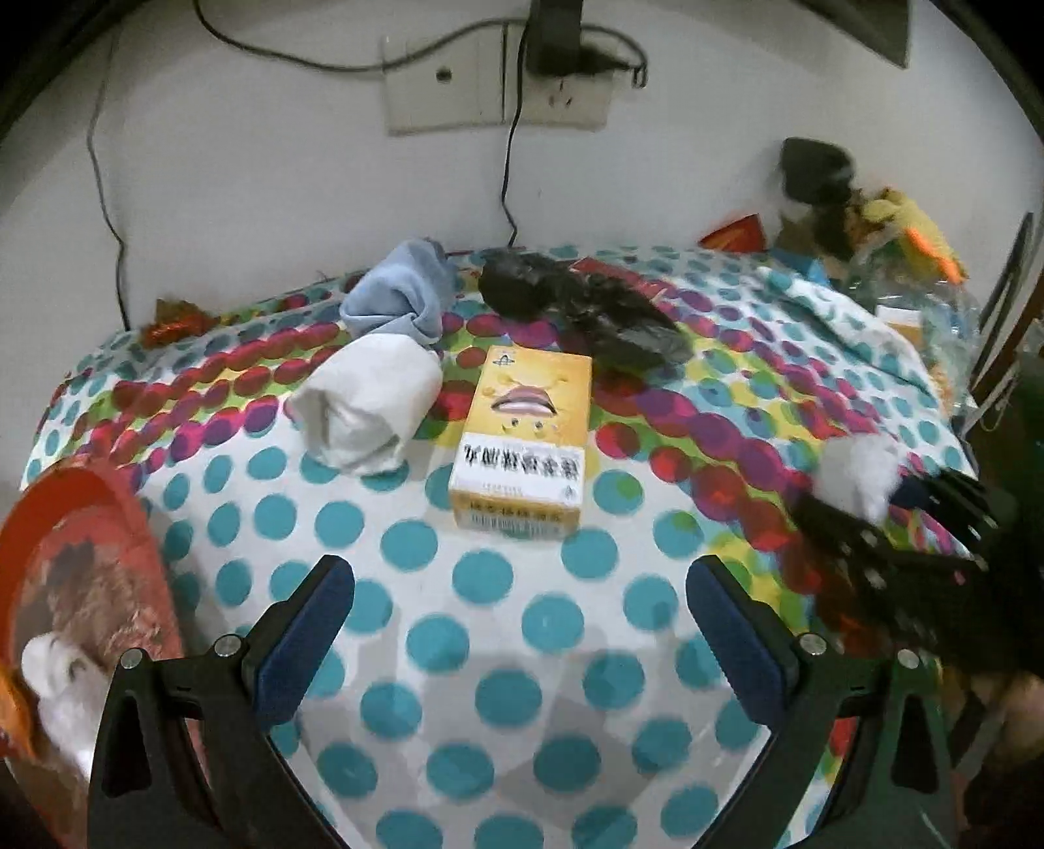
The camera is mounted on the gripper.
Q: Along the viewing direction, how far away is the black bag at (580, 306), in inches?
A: Maybe 8.1 in.
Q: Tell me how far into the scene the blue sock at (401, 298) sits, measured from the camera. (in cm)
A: The depth is 18.9 cm.
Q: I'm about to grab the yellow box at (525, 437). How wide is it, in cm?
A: 4.9 cm wide.
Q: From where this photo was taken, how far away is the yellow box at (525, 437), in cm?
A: Close to 15.9 cm.
